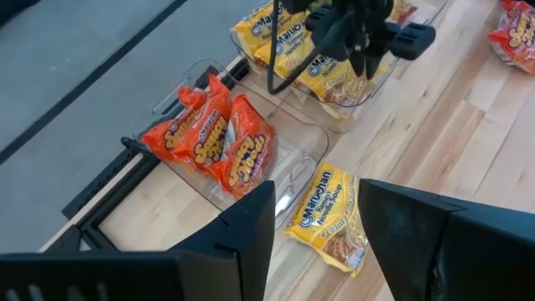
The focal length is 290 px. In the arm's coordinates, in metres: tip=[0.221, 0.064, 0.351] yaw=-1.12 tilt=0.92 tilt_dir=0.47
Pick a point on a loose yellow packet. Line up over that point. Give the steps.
Loose yellow packet: pixel (326, 216)
Going straight down, the gripper lands at: (303, 291)
Gap right in the picture ≈ 0.033 m
Gap up in the picture ≈ 0.086 m
Picture right, in the arm's axes = (cos(yaw), sin(yaw)) = (cos(-1.12), sin(-1.12)) = (0.436, -0.900)
Picture up, in the arm's axes = (-sin(yaw), cos(yaw)) = (0.900, 0.436)
Move = gap right × picture right + gap up × picture up = 0.033 × (0.436, -0.900) + 0.086 × (0.900, 0.436) = (0.092, 0.008) m
Goal = tip + move = (0.221, 0.064) + (0.092, 0.008) = (0.313, 0.072) m
Distance to move = √(0.092² + 0.008²) = 0.092 m
Lined up to begin with (within 0.02 m)? 0.092 ≥ 0.02, so no
